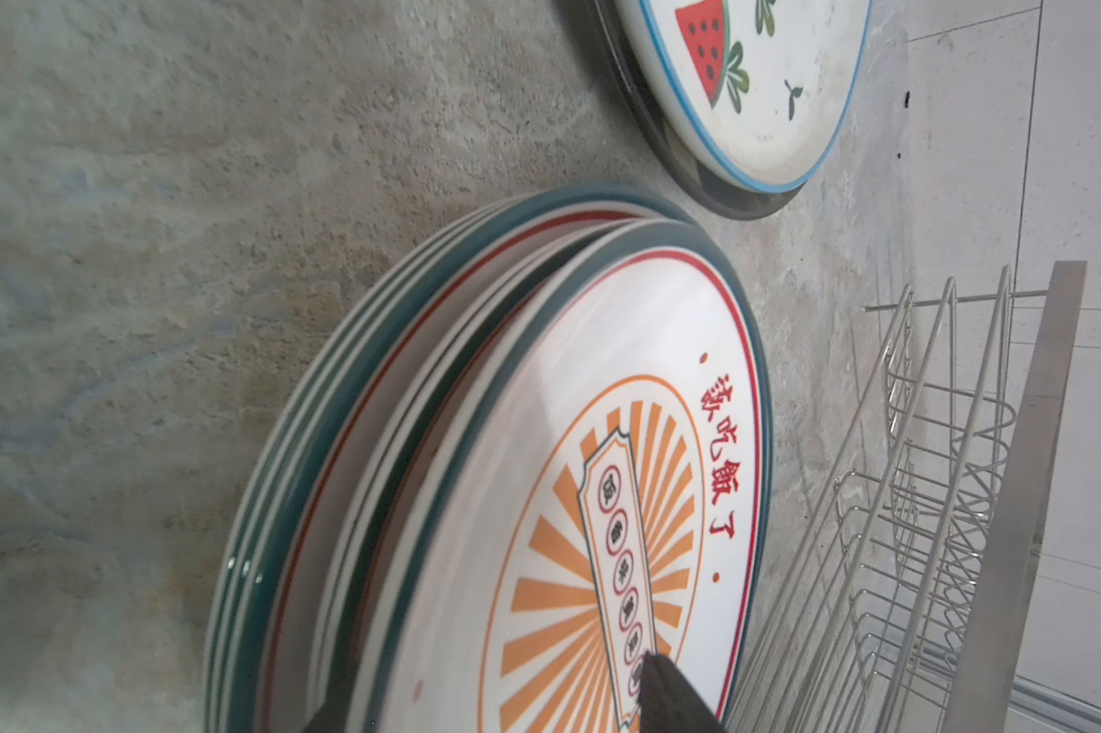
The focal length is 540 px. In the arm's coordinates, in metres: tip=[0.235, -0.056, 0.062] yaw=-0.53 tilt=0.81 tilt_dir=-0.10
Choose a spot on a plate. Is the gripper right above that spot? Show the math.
Plate: pixel (580, 543)
Spot straight below the gripper: (466, 657)
Offset right in the picture ≈ 0.041 m
Offset up in the picture ≈ 0.005 m
Picture right, in the arm's axes = (cos(yaw), sin(yaw)) = (cos(-0.53), sin(-0.53)) = (0.863, -0.506)
Picture up, in the arm's axes = (-sin(yaw), cos(yaw)) = (0.506, 0.863)
Move = offset right * picture right + offset up * picture up = 0.041 * (0.863, -0.506) + 0.005 * (0.506, 0.863) = (0.038, -0.016) m
New position = tip + move = (0.235, -0.056) + (0.038, -0.016) = (0.273, -0.072) m
Length of the move = sqrt(0.038^2 + (-0.016)^2) = 0.041 m
Lined up (within 0.02 m)? 0.041 >= 0.02, so no
